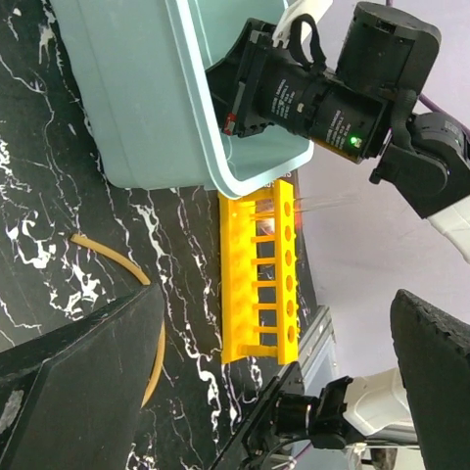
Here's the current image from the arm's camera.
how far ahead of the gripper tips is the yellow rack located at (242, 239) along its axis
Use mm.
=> 295 mm
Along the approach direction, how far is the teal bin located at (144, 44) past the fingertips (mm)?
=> 232 mm
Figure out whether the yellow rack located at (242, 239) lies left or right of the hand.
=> left
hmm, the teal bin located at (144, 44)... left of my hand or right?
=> left
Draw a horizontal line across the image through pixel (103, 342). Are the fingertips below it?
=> no
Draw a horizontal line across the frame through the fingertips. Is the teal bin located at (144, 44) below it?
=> no
